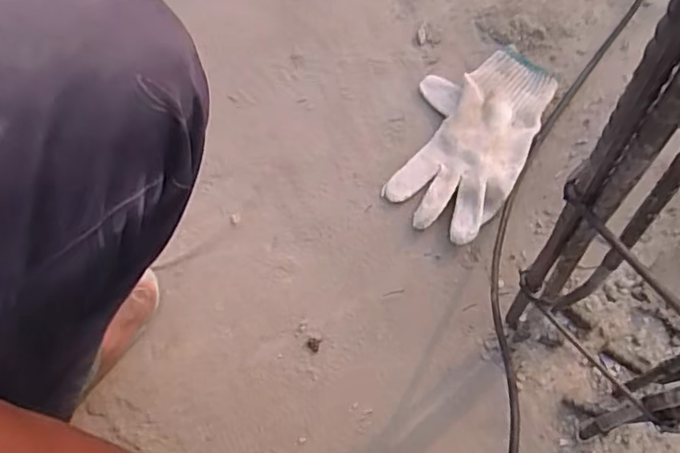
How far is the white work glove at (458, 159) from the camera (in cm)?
61.3
